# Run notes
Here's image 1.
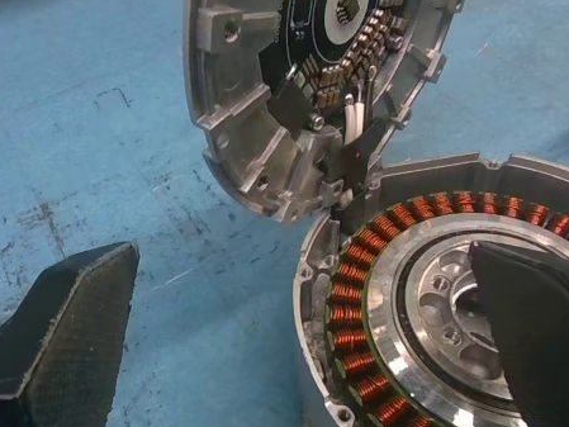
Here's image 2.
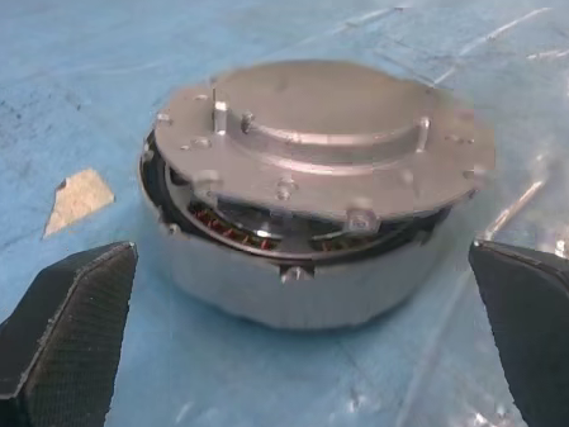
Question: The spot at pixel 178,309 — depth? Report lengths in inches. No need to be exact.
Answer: 6 inches.

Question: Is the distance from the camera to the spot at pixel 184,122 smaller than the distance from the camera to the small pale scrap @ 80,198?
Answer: Yep.

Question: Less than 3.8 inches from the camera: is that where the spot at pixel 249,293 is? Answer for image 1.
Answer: Nope.

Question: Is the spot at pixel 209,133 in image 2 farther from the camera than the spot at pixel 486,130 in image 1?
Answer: Nope.

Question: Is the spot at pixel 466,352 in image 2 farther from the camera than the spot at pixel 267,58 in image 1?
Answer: Yep.

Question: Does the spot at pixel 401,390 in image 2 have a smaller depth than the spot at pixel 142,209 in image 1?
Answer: Yep.

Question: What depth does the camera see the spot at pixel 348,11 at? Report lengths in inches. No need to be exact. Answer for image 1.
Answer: 5 inches.

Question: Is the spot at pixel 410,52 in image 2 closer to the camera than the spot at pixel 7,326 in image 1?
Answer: Nope.

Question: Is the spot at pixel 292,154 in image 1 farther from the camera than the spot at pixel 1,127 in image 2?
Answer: Nope.

